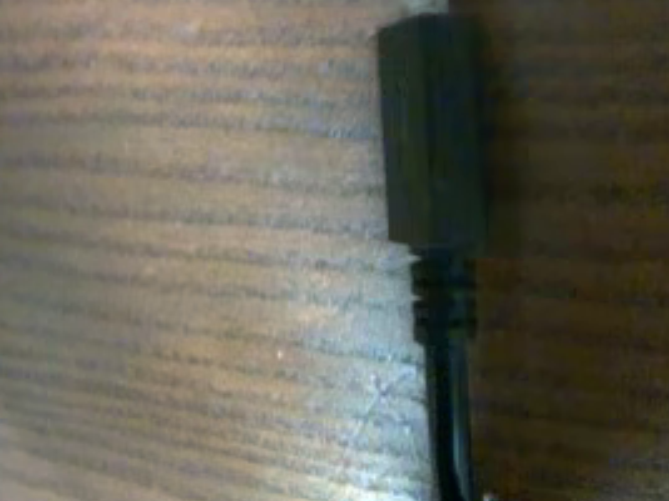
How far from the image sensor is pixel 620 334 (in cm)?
8.6

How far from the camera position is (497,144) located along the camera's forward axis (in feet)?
0.287

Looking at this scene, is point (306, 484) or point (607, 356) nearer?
point (607, 356)

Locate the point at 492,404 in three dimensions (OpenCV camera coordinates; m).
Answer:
(0.019, 0.018, 0.095)

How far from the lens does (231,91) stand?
10.2cm

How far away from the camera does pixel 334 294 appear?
10.2 cm

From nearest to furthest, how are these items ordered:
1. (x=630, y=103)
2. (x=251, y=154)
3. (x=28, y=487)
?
(x=630, y=103)
(x=251, y=154)
(x=28, y=487)

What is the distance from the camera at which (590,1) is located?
0.080 meters

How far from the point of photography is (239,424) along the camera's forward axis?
114mm

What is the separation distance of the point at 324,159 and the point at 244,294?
0.022 metres

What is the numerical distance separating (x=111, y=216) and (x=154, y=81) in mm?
20

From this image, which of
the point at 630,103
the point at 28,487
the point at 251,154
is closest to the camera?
the point at 630,103

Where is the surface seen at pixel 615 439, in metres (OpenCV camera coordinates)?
(0.032, 0.022, 0.089)

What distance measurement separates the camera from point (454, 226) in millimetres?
85

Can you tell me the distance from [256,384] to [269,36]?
0.147 feet

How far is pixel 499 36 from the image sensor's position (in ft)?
0.279

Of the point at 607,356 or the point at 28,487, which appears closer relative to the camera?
the point at 607,356

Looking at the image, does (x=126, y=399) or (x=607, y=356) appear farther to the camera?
(x=126, y=399)

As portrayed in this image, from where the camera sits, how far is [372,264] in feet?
0.323

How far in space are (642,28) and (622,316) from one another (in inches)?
1.18

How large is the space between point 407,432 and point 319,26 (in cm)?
5.0

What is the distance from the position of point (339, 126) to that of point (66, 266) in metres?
0.049

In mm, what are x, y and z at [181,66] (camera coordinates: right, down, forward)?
(-18, -22, 104)
